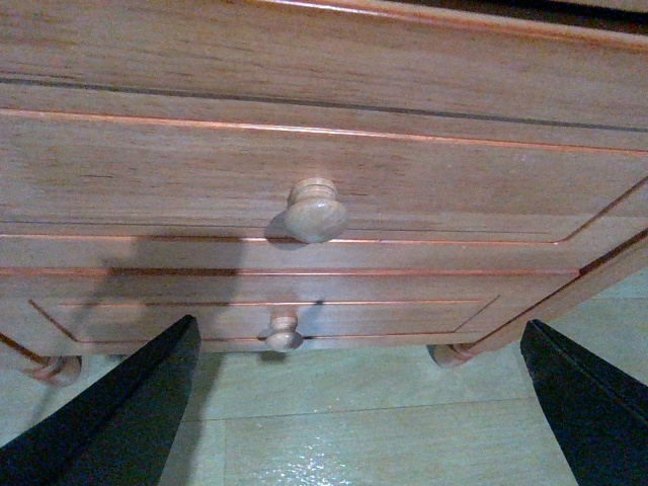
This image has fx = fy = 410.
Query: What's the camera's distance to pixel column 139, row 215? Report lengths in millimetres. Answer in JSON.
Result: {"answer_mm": 159}
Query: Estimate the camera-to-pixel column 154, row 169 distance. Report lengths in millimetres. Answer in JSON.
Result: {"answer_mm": 137}
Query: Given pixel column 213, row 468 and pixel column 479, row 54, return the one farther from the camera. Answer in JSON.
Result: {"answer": "pixel column 213, row 468"}
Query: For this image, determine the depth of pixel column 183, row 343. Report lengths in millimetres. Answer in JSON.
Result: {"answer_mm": 89}
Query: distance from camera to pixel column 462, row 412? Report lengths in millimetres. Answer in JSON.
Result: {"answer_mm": 458}
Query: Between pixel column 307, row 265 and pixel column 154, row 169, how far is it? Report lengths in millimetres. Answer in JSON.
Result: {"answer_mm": 95}
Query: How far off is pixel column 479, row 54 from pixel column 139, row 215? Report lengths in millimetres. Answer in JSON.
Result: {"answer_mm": 132}
